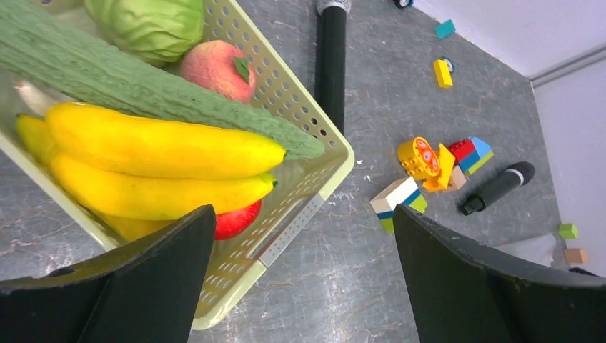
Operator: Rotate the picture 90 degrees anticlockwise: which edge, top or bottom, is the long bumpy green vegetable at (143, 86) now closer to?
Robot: Bottom.
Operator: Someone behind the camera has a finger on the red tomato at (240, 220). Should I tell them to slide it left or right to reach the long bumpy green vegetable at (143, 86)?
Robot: Left.
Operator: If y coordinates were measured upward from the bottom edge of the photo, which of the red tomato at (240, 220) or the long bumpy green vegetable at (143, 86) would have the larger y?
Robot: The long bumpy green vegetable.
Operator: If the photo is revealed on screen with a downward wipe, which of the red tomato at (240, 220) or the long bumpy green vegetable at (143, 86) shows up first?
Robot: The long bumpy green vegetable.
